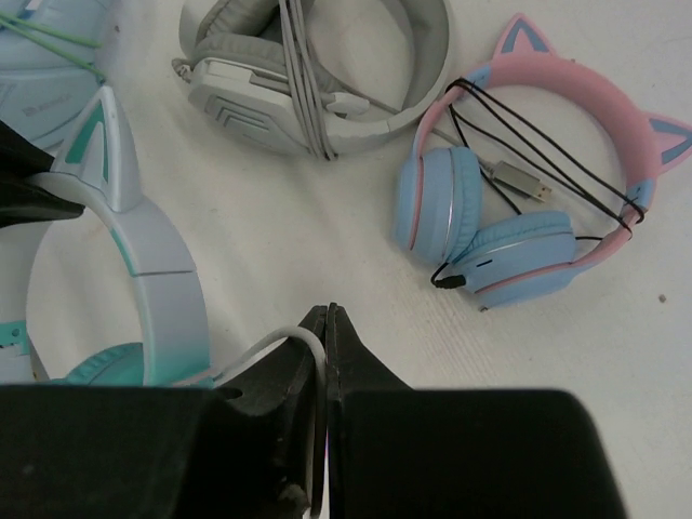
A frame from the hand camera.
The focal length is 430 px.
Please identify which of the spot at pixel (381, 496) and the headset @ (319, 76) is nearest the camera.
Answer: spot at pixel (381, 496)
Find the distance between the spot at pixel (666, 181) and the camera. (Unit: cm)
Answer: 33.8
Is it the case that the spot at pixel (40, 348) is closer to the camera than the spot at pixel (327, 144)?
Answer: No.
